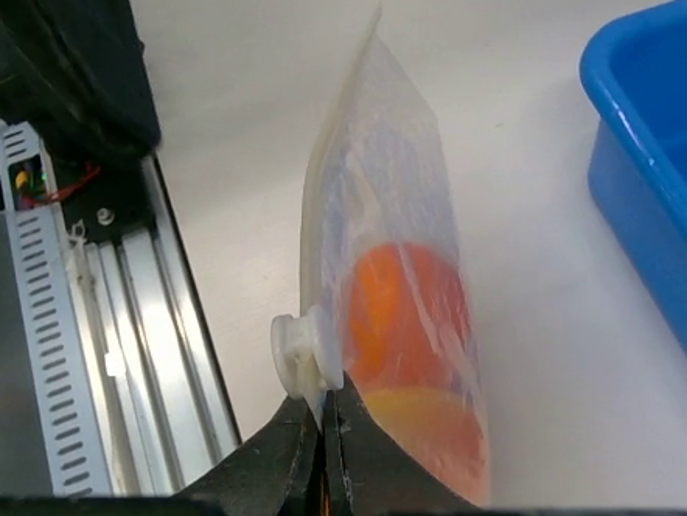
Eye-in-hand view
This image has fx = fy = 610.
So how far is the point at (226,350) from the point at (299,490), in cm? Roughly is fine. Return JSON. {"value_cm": 37}
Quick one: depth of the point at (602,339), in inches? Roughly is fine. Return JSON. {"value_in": 17}
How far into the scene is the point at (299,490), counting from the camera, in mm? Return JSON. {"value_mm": 78}
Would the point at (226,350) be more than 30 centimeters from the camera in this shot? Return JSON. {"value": true}
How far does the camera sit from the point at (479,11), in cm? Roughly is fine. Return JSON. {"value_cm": 56}
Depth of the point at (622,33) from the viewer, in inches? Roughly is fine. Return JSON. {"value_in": 15}
